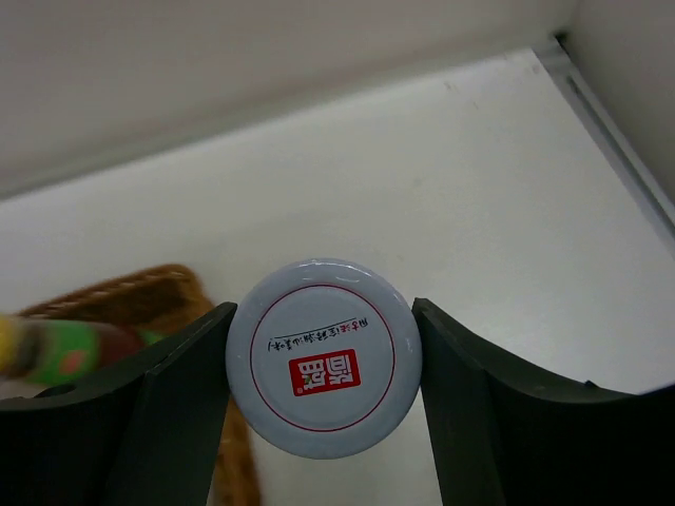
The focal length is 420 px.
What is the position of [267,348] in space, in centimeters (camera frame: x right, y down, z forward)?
(-2.1, 2.7, 12.4)

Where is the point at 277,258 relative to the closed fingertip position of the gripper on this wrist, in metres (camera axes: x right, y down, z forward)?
(-0.057, -0.017, 0.268)

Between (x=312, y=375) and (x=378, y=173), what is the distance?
1.139ft

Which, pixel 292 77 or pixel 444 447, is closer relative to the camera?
pixel 444 447

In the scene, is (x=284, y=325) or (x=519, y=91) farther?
(x=519, y=91)

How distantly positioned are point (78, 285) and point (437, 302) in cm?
37.3

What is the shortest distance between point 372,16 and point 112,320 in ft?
1.334

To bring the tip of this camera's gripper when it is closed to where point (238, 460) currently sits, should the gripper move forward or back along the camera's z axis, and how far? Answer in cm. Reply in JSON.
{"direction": "forward", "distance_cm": 15.8}

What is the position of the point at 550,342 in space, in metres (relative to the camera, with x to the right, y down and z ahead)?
(0.177, 0.072, 0.347)

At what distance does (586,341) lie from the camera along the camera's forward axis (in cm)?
34.3

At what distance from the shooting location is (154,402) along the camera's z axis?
0.080 meters

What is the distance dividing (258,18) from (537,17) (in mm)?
327

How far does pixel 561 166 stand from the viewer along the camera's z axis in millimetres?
417

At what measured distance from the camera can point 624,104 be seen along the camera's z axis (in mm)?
440

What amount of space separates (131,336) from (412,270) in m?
0.243

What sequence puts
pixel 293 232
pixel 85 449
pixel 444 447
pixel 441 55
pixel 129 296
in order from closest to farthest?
pixel 85 449, pixel 444 447, pixel 129 296, pixel 293 232, pixel 441 55

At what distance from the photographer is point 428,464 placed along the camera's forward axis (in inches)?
12.65

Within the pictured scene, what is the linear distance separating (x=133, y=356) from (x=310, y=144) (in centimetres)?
41.1

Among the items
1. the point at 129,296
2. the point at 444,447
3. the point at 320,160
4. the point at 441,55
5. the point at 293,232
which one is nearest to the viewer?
the point at 444,447

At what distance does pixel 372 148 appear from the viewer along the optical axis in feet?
1.509

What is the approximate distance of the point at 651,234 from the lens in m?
0.375

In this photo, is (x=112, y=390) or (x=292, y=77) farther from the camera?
(x=292, y=77)

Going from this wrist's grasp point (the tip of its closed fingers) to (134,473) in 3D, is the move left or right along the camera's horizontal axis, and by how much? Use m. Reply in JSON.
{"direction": "left", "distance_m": 0.031}

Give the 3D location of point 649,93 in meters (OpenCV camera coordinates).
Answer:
(0.308, -0.163, 0.408)

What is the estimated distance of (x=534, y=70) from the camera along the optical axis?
47.6cm

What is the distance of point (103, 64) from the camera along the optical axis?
0.417 metres

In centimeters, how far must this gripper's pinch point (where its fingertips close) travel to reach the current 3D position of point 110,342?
19.5
